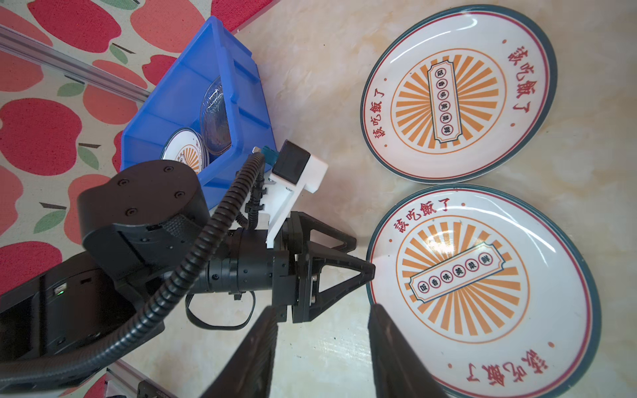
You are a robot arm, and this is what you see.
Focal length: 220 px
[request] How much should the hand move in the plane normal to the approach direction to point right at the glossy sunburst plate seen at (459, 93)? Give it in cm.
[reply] It's 15.1 cm to the right and 6.7 cm up.
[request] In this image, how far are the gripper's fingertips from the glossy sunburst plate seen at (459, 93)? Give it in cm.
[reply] About 25.6 cm straight-line.
